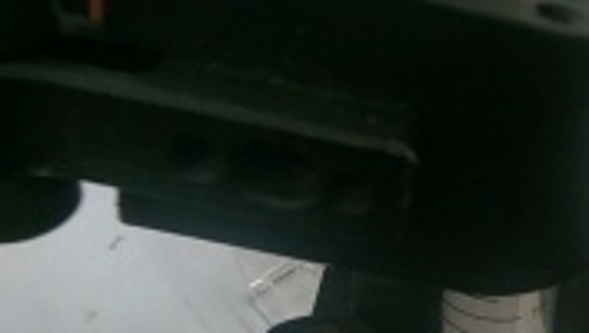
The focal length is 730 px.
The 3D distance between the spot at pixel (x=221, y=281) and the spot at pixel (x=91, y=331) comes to five centimetres.
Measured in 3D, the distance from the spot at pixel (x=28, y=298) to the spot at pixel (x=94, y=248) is three centimetres.
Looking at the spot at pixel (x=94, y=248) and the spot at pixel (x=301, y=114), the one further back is the spot at pixel (x=94, y=248).
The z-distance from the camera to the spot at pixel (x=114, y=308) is thirty centimetres.
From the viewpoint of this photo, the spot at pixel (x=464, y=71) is six centimetres away.
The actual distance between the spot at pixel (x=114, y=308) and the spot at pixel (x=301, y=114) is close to twenty-six centimetres.
